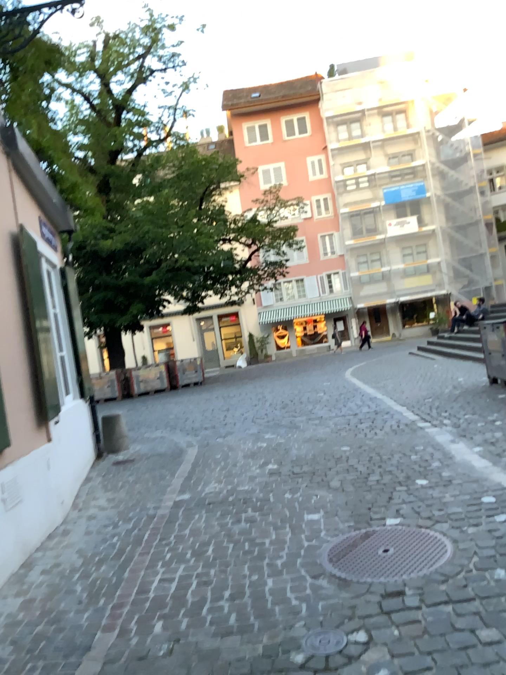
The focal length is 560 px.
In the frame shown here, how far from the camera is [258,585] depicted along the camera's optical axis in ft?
9.41

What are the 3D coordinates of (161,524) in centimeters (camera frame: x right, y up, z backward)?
(-65, -138, -398)

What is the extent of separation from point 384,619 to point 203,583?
1.02 meters

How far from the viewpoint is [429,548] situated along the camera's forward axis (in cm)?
300

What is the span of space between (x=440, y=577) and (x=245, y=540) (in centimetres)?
122

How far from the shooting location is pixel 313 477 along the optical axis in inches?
180

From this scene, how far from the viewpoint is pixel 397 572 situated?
280 cm

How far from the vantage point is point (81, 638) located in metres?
2.61

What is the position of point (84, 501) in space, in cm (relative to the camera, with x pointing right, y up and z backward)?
(-140, -143, -470)

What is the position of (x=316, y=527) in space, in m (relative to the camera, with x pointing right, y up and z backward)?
(0.40, -1.24, -3.52)

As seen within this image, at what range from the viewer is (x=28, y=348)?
4281mm

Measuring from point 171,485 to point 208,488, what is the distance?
0.42 m

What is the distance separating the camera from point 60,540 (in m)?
3.86

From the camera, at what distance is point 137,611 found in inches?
110

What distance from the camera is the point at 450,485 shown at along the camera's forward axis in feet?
13.0
